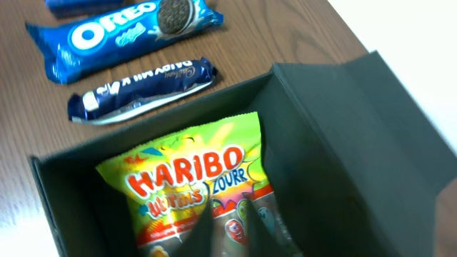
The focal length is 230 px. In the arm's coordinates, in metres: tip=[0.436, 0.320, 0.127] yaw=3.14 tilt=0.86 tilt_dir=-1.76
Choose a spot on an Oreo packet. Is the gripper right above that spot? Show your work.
Oreo packet: pixel (93, 43)
Going straight down, the gripper lands at: (195, 220)
Gap right in the image ≈ -0.108 m
Gap up in the image ≈ 0.150 m
Image right, in the arm's axes = (cos(yaw), sin(yaw)) = (cos(3.14), sin(3.14)) = (-1.000, 0.002)
Image up, in the arm's axes = (-sin(yaw), cos(yaw)) = (-0.002, -1.000)
Move = gap right × image right + gap up × image up = -0.108 × (-1.000, 0.002) + 0.150 × (-0.002, -1.000) = (0.108, -0.150) m
Target = tip + move = (0.436, 0.320) + (0.108, -0.150) = (0.544, 0.170) m
Length of the move = √(0.108² + (-0.150)²) = 0.185 m
Lined up (within 0.02 m)? 0.185 ≥ 0.02, so no
